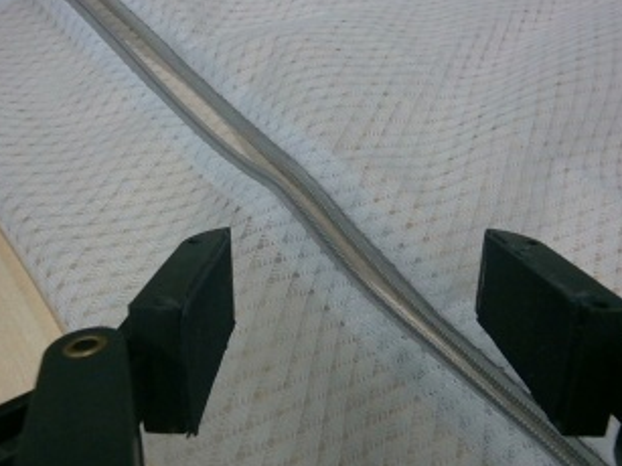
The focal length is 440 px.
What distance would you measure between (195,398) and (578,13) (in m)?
0.25

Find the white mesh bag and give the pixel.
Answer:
[315,205]

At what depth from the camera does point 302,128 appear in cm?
17.4

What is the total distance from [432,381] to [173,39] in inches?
7.15

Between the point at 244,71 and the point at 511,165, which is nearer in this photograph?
the point at 511,165

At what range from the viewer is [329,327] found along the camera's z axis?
13.3 cm

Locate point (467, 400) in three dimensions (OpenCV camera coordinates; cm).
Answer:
(4.3, 4.6, 12.1)

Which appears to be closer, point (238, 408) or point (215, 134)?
point (238, 408)

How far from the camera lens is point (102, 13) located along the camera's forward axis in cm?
21.4

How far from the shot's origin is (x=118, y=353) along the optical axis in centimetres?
6.3

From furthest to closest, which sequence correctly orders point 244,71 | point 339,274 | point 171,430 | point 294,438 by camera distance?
1. point 244,71
2. point 339,274
3. point 294,438
4. point 171,430

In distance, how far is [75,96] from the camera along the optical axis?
7.37 inches

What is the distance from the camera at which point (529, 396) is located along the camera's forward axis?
0.12m

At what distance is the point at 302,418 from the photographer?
0.12 metres

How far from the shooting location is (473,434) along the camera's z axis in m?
0.12

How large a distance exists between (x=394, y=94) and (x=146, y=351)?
5.95 inches

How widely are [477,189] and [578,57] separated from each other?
95 millimetres

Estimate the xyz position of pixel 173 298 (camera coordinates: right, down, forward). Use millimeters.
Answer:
(-22, 10, 70)
